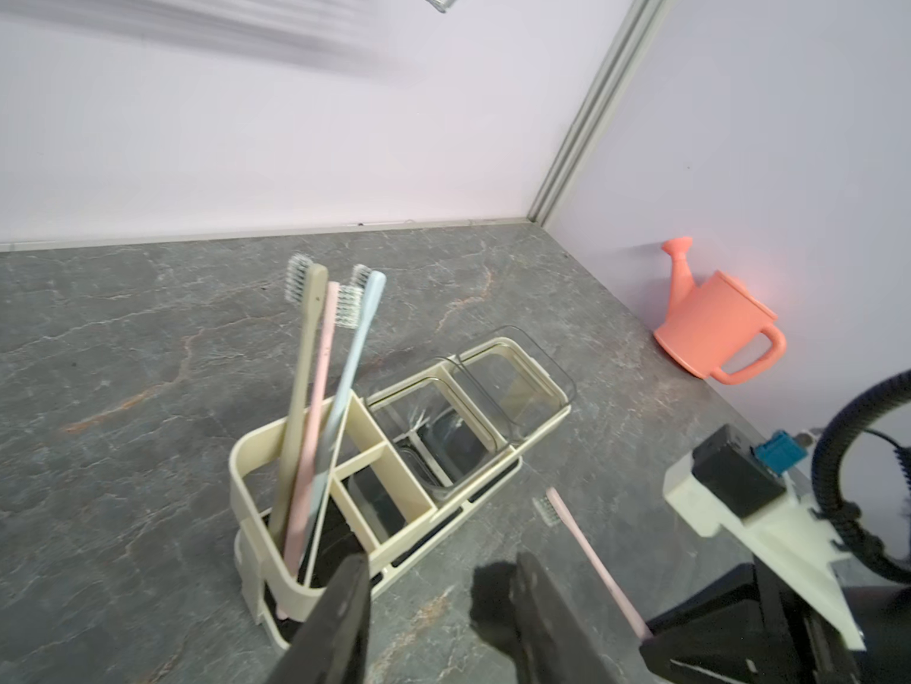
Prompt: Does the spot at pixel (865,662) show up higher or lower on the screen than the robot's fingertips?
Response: lower

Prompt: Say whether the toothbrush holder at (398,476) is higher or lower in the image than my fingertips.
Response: higher

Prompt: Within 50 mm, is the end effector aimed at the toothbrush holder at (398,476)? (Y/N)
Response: N

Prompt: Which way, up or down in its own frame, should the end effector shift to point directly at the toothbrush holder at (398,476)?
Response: down

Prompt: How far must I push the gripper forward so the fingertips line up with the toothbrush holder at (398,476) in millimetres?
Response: 99

